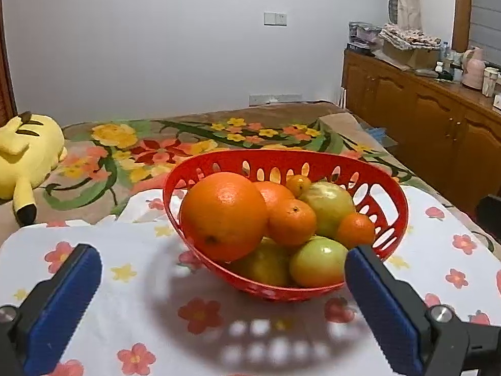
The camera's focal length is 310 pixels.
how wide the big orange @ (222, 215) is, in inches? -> 2.9 inches
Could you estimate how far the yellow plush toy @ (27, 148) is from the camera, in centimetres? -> 83.7 centimetres
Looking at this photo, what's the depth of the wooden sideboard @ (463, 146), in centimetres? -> 122.6 centimetres
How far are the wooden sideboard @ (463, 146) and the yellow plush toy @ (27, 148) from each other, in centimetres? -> 185.0 centimetres
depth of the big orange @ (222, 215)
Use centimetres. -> 24.3 centimetres
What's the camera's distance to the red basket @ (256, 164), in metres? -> 0.410 metres
